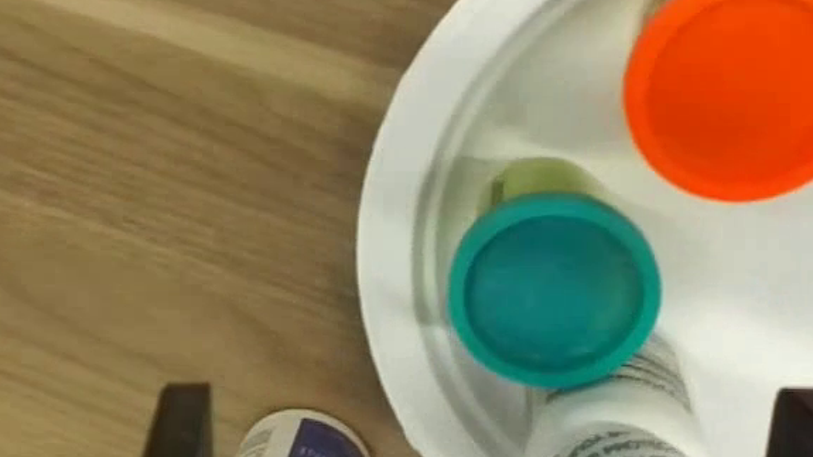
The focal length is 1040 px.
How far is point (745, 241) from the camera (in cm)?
29.0
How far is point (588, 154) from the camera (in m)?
0.288
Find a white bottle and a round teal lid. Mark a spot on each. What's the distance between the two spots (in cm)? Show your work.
White bottle: pixel (615, 454), depth ≈ 23.7 cm
Round teal lid: pixel (553, 270), depth ≈ 25.0 cm
Gap across the image ≈ 4.4 cm
Depth gap = 25.0 - 23.7 = 1.3 cm
Distance = sqrt(gap across the image^2 + depth gap^2) = sqrt(4.4^2 + 1.3^2) = 4.6 cm
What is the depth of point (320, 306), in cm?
32.7
